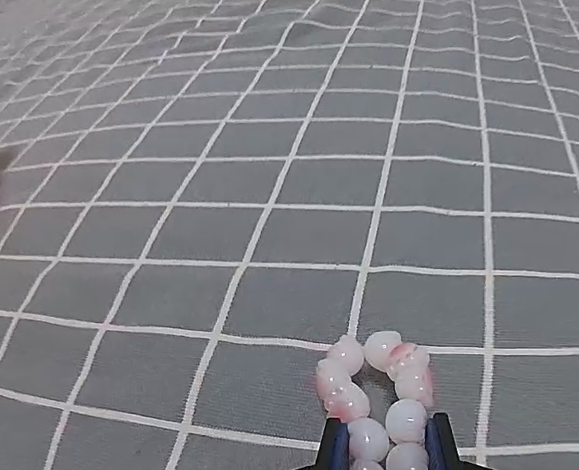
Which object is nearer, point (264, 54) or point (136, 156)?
point (136, 156)

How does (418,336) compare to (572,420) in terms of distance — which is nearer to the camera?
(572,420)

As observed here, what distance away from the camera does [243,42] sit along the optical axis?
1.238 feet

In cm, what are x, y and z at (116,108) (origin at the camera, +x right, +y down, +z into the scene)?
(-12.5, -9.3, 32.8)

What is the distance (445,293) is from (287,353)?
0.06 meters

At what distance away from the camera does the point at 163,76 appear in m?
0.35

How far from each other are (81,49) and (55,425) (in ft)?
1.33

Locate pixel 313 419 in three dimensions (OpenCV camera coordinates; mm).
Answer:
(7, 59, 149)

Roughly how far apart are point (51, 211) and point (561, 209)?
26.5 centimetres

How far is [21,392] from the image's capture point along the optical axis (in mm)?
171

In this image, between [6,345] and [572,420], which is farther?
[6,345]

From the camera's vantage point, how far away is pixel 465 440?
13.5 cm

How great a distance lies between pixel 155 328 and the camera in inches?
7.28

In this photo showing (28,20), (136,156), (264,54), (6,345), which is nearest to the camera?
(6,345)

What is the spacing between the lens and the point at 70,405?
6.46 inches

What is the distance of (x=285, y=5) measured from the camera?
0.43 m

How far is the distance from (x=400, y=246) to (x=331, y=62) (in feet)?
0.60

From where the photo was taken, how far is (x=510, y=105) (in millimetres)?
277

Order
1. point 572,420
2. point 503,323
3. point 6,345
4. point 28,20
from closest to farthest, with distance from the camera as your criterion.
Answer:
point 572,420
point 503,323
point 6,345
point 28,20

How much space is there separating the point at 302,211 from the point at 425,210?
5.5 cm

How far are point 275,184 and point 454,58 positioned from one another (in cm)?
18.3

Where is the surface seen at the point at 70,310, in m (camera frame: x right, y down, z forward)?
(-0.097, 0.029, 0.198)

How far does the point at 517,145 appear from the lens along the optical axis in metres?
0.24
